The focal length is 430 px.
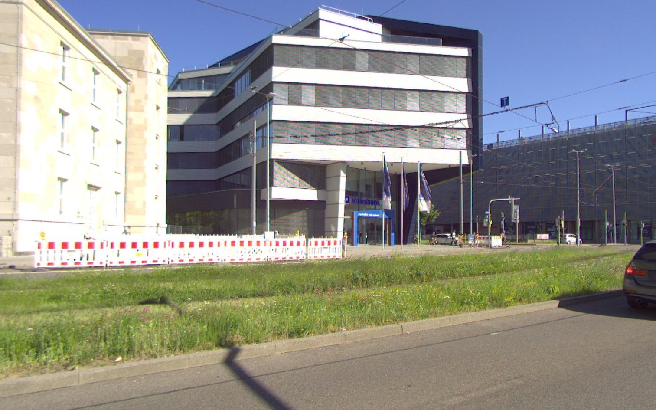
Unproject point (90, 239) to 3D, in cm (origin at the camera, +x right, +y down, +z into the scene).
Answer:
(-873, 123, 1580)

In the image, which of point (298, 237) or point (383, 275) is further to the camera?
point (298, 237)

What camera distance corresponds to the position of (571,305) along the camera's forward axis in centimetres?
823

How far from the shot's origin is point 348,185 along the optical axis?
157 feet

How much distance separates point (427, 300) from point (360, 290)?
1.36m

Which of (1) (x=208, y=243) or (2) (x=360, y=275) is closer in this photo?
(2) (x=360, y=275)

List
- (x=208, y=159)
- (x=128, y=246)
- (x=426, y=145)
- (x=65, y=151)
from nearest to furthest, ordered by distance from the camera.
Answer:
(x=128, y=246)
(x=65, y=151)
(x=426, y=145)
(x=208, y=159)

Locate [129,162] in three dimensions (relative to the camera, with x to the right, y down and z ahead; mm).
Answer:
(-14612, -2959, 31850)

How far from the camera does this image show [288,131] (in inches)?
1675

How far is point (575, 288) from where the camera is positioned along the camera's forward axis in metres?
9.78

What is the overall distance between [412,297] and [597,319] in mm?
3040

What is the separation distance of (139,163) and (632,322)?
31794 mm

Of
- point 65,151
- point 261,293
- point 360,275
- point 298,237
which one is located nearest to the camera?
point 261,293

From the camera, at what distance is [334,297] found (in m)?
7.70

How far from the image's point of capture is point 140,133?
32069 millimetres

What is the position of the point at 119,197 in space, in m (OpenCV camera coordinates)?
(-15.04, -0.52, 31.07)

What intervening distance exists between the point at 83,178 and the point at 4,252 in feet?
25.3

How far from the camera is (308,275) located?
1070cm

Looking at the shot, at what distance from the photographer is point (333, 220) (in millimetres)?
43855

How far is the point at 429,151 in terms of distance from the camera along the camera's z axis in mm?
44224

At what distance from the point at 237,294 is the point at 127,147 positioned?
27504mm

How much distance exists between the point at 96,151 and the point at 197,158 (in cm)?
3136

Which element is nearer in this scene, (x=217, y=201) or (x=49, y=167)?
(x=49, y=167)
